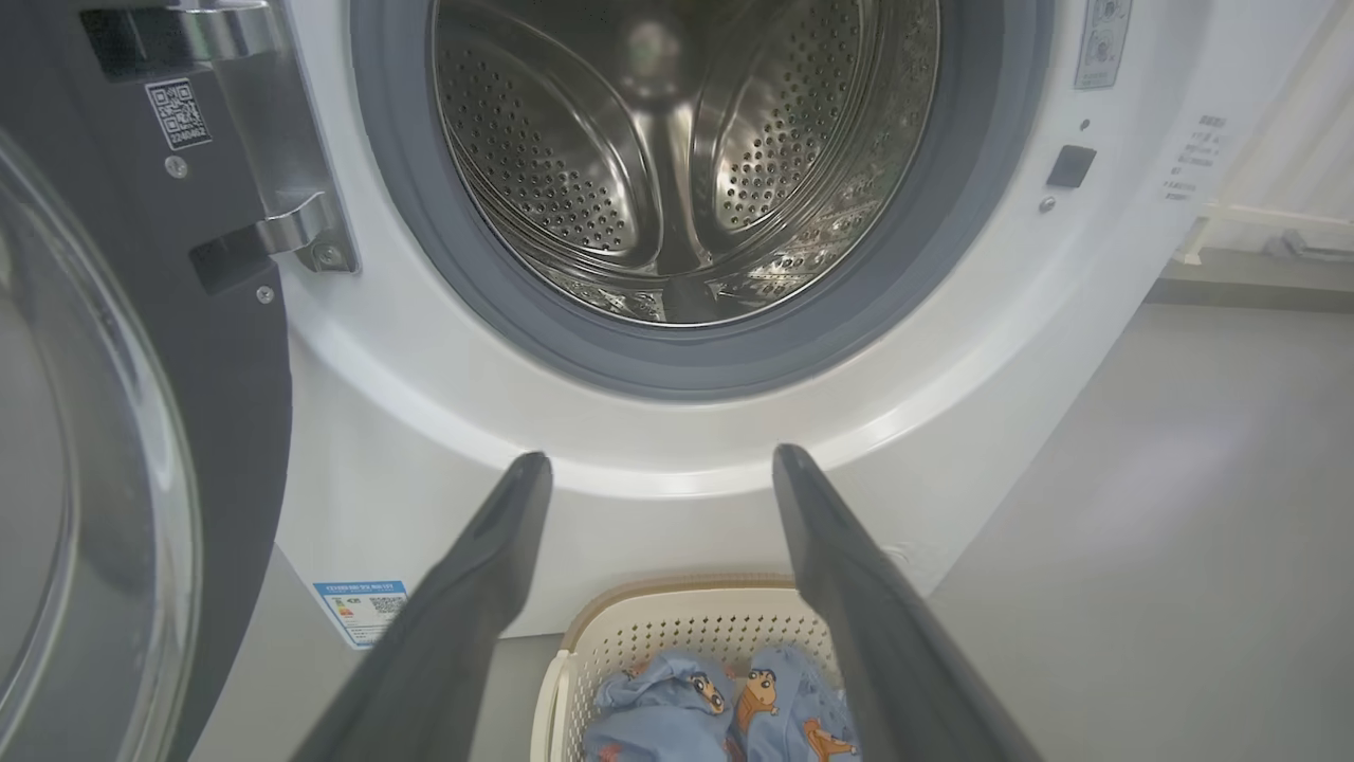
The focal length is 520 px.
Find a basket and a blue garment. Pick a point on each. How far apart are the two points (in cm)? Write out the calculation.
Basket: pixel (716, 617), depth ≈ 43.8 cm
Blue garment: pixel (664, 705), depth ≈ 37.2 cm
Offset in the image plane ≈ 5.7 cm
Depth offset = 43.8 - 37.2 = 6.6 cm
Total distance = √(offset in the image plane² + depth offset²) = √(5.7² + 6.6²) = 8.7 cm
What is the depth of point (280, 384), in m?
0.22
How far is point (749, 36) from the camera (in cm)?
50.4
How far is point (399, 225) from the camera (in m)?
0.25
